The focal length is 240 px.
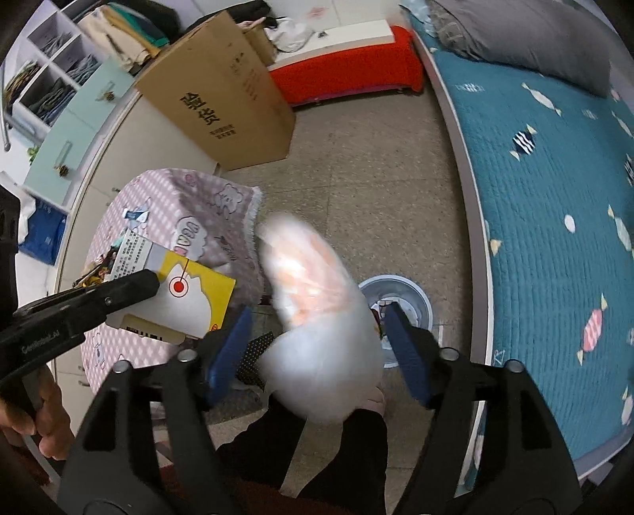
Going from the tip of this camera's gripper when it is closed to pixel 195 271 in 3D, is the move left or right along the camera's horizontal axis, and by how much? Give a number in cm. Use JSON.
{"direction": "left", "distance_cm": 9.1}

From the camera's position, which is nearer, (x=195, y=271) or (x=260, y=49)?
(x=195, y=271)

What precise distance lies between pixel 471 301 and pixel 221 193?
0.874 m

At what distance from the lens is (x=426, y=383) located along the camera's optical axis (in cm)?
6.3

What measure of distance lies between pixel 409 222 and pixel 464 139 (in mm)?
443

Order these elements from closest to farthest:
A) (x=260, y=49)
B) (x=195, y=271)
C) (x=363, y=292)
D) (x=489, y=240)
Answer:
(x=195, y=271) → (x=489, y=240) → (x=363, y=292) → (x=260, y=49)

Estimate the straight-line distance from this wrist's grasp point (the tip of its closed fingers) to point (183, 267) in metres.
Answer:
0.102

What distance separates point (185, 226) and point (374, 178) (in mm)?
893

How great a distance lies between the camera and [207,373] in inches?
2.64

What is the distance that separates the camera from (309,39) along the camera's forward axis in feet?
3.407

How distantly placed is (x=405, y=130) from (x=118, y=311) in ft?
4.177

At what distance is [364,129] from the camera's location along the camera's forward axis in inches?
45.91

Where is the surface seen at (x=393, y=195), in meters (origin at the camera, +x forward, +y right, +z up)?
(0.992, 0.316, 0.207)

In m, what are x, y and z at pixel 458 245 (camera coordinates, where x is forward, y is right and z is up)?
(0.824, 0.533, -0.004)

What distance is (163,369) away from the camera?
0.208 feet

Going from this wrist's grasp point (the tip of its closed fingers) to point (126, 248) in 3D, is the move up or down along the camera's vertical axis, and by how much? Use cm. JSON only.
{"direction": "up", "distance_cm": 3.4}

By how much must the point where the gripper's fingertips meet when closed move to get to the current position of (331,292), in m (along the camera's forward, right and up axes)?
(0.000, 0.006, 0.011)

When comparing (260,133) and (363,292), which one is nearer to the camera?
(363,292)

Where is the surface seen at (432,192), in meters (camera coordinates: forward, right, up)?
(0.930, 0.477, 0.216)

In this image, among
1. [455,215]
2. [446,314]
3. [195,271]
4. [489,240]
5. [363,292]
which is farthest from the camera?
[455,215]

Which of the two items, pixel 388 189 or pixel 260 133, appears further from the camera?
pixel 260 133

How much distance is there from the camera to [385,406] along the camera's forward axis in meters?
0.720

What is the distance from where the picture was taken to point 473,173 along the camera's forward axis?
19.38 inches

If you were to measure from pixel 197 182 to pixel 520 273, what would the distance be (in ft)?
2.335

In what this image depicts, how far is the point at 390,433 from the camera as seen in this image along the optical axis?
67.4 centimetres

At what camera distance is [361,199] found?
1037 millimetres

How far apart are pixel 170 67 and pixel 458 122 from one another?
3.509 feet
